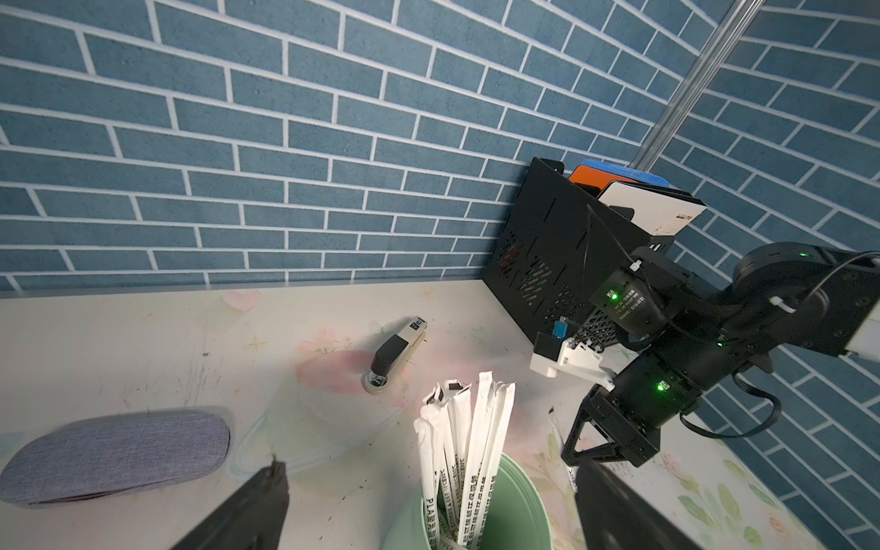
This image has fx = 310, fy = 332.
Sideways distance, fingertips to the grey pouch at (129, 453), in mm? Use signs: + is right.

-286

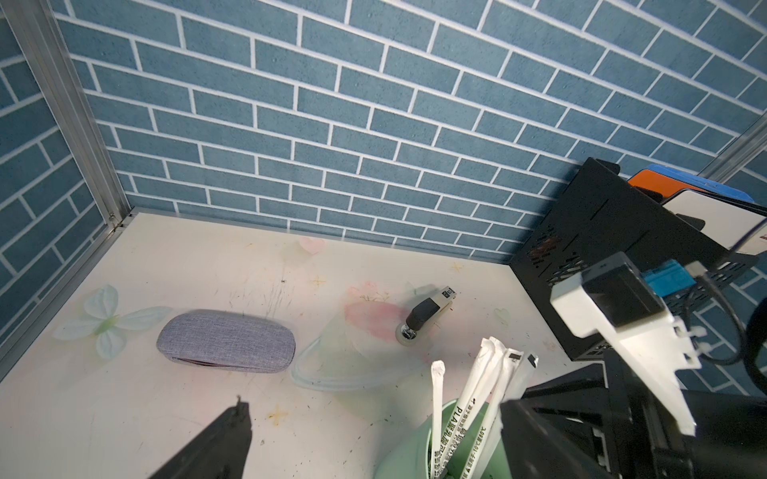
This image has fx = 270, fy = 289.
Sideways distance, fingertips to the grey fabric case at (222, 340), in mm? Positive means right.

-192

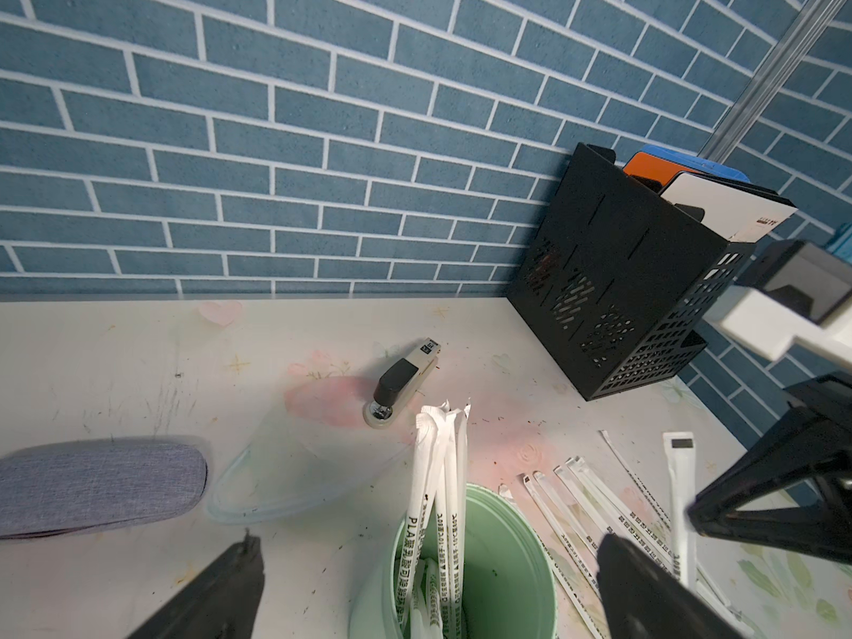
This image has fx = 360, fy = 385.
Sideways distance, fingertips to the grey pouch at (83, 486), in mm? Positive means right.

-272

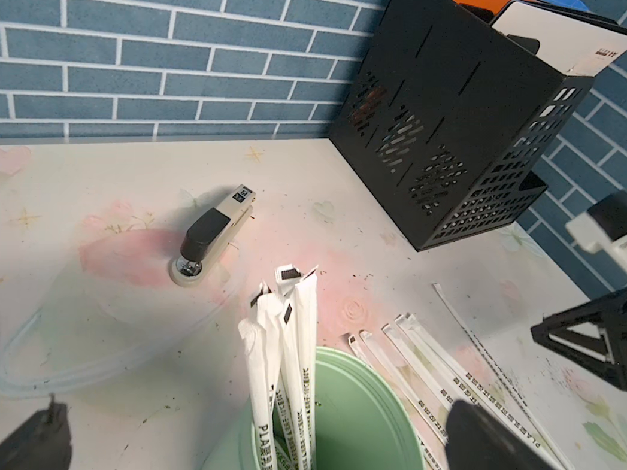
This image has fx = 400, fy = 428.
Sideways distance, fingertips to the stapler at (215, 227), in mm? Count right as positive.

-44

